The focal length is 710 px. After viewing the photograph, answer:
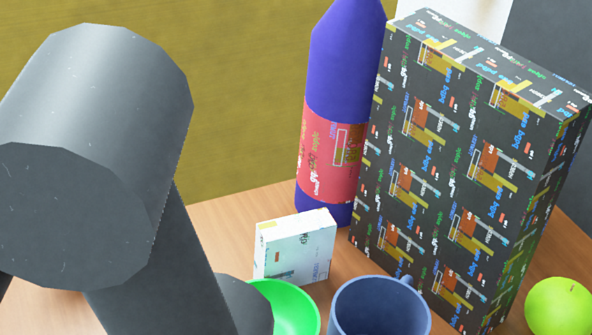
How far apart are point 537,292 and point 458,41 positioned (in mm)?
277

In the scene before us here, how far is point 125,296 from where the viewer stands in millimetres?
416

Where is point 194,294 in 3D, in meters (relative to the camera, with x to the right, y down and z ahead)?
(-0.063, 0.079, 0.443)

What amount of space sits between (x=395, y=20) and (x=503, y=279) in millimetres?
264

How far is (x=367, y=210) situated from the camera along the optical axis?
2.570 ft

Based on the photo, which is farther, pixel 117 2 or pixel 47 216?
pixel 117 2

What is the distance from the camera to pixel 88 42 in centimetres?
39.3

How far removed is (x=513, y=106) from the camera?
0.58 metres

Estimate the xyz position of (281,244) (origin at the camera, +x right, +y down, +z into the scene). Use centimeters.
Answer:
(-1.4, 7.8, 71.9)

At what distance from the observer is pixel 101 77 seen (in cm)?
36.9

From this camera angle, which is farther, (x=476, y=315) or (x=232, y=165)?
(x=232, y=165)

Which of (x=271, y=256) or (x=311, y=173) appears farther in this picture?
(x=311, y=173)

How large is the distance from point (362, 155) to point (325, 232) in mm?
105

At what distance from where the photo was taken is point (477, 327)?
2.361 ft

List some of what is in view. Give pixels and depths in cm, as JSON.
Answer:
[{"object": "box", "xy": [462, 165], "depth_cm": 64.9}, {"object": "mug", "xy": [379, 308], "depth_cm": 70.1}]

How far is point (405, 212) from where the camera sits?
0.73m

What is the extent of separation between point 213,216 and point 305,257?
0.498 feet

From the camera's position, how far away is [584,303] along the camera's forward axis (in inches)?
27.86
